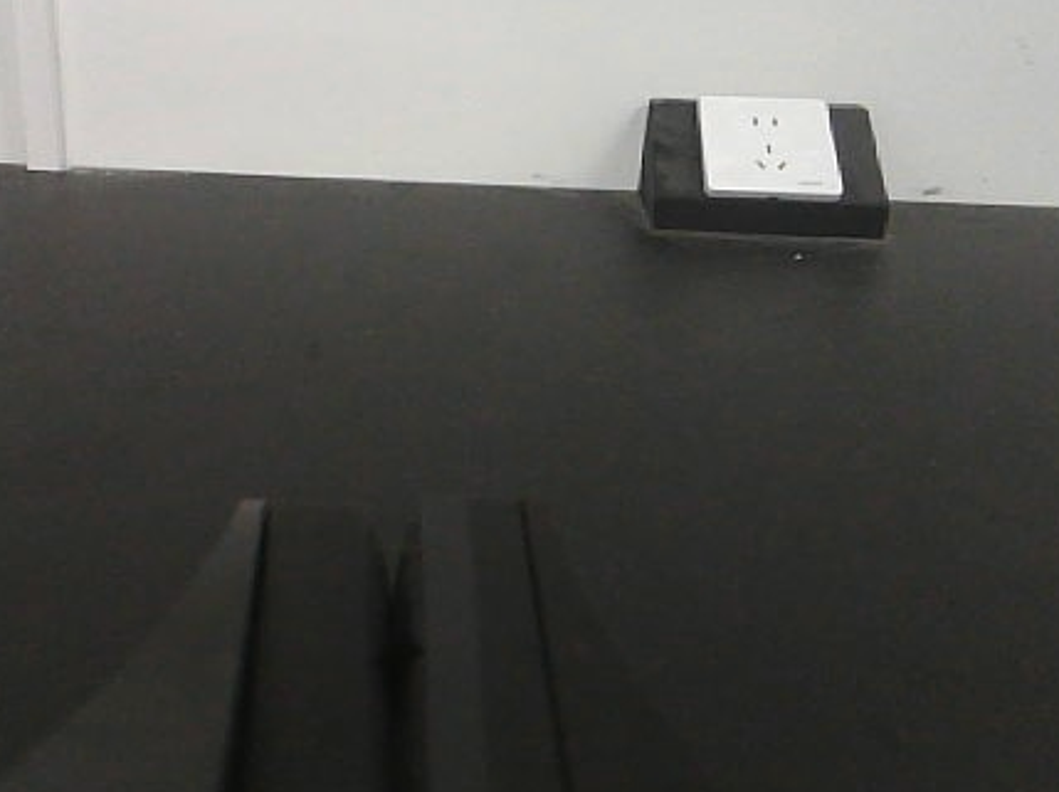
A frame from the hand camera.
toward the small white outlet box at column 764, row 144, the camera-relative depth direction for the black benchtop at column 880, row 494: farther
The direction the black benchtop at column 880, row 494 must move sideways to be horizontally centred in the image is left.
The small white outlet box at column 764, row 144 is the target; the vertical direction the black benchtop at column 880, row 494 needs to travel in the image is up.
